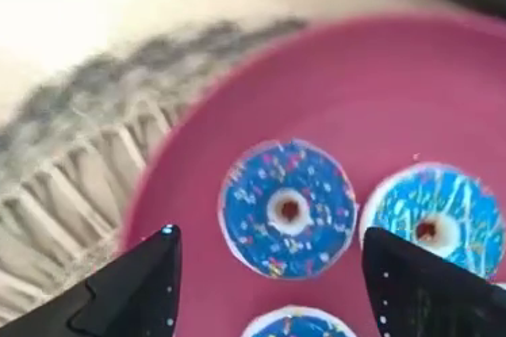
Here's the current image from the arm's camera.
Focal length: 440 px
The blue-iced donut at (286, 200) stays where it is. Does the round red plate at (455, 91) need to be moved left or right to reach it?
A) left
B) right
A
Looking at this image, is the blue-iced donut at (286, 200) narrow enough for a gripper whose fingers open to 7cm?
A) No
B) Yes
B
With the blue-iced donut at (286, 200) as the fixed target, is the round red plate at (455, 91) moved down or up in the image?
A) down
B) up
A
